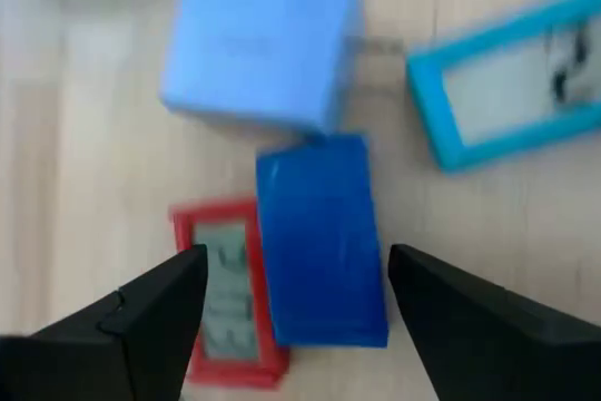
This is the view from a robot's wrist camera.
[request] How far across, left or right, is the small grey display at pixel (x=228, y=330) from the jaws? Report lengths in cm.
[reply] 2.5 to the left
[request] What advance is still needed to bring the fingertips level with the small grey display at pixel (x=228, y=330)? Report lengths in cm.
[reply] 0.7
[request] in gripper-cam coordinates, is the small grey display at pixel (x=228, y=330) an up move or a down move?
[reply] down
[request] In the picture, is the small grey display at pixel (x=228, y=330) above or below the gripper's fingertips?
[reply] below
